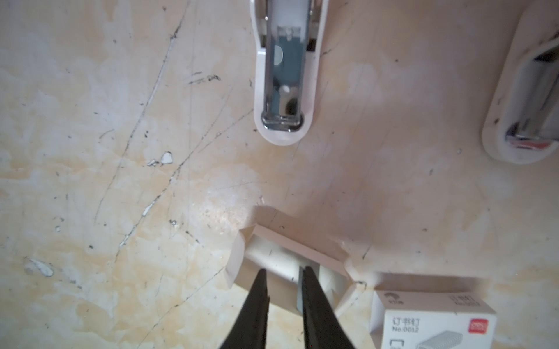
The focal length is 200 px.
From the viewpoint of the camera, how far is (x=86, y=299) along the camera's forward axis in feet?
0.435

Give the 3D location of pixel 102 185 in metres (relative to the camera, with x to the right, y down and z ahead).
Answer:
(-0.106, 0.008, 0.113)

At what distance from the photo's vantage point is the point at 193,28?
0.092 metres

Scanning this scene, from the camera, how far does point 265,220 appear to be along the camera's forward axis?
0.363 ft

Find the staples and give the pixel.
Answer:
(300,290)

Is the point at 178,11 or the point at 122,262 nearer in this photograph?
the point at 178,11

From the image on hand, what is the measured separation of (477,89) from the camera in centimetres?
8.9

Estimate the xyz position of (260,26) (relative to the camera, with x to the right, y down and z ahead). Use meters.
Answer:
(-0.009, -0.053, 0.077)

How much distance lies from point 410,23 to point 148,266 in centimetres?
18.7

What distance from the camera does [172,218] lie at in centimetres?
11.5

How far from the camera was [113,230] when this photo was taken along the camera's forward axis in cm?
11.9

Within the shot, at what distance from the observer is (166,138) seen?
0.343ft

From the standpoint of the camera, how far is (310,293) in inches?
2.87

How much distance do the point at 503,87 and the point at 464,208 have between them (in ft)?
0.180

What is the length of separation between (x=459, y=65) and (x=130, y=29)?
0.155 metres

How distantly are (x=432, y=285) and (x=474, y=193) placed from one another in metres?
0.054

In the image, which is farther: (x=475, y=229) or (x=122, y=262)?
(x=122, y=262)
